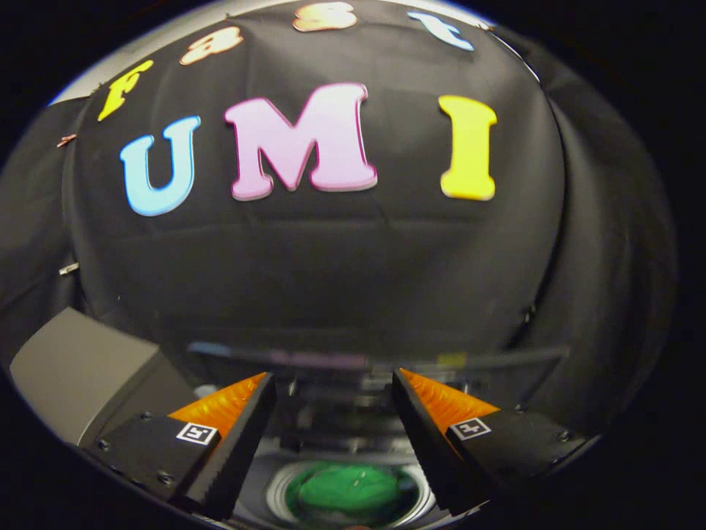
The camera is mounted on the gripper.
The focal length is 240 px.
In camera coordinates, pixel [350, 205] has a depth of 57cm.
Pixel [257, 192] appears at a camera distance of 54cm.
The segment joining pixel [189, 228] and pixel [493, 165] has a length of 90cm.
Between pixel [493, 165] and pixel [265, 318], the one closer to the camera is pixel [493, 165].
